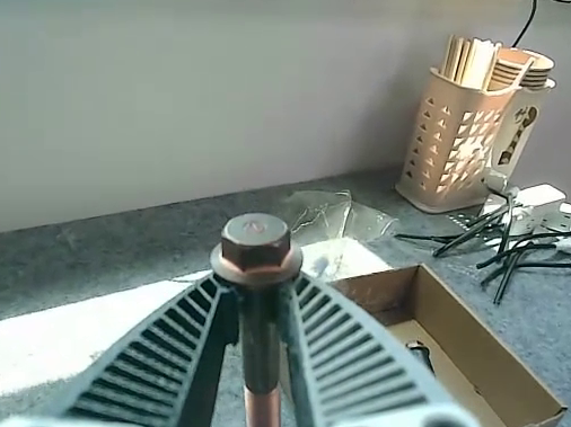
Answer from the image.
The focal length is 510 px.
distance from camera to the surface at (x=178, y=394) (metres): 0.09
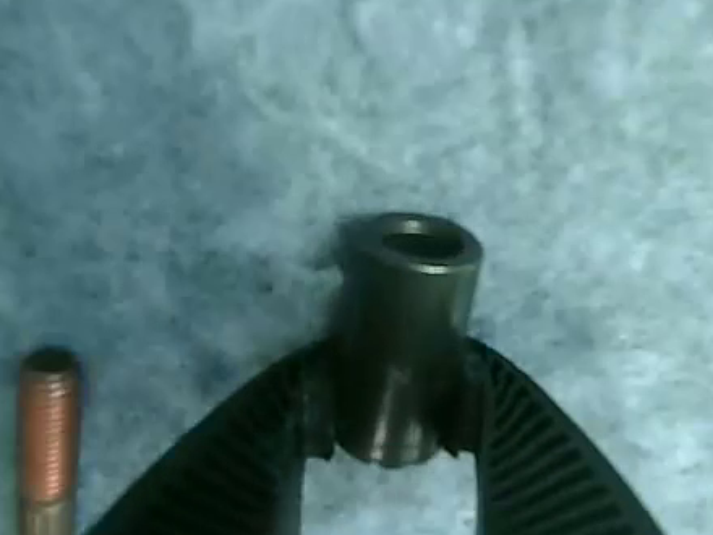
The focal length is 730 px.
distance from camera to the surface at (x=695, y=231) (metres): 0.10
